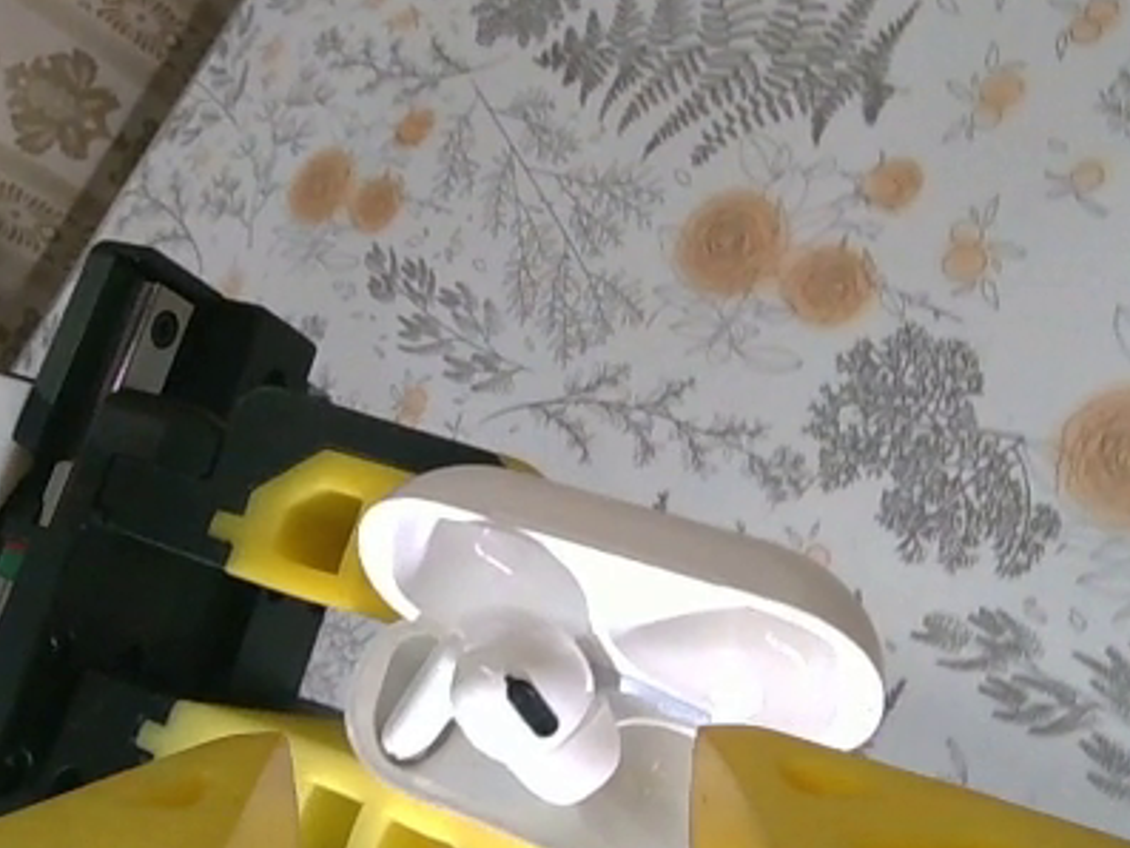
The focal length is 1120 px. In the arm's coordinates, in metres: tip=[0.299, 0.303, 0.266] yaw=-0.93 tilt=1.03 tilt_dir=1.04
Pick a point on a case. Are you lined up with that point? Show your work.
Case: at (730, 633)
Spot straight below the gripper: (683, 815)
Error right in the picture: about 0.010 m
Error up in the picture: about 0.017 m
Picture right, in the arm's axes = (cos(yaw), sin(yaw)) = (cos(-0.93), sin(-0.93)) = (0.598, -0.802)
Picture up, in the arm's axes = (-sin(yaw), cos(yaw)) = (0.802, 0.598)
Move = error right * picture right + error up * picture up = 0.010 * (0.598, -0.802) + 0.017 * (0.802, 0.598) = (0.020, 0.002) m
New position = tip + move = (0.299, 0.303) + (0.020, 0.002) = (0.319, 0.305) m
Distance to move = sqrt(0.020^2 + 0.002^2) = 0.02010 m
Lined up (within 0.02 m)? 0.02010 >= 0.02, so no
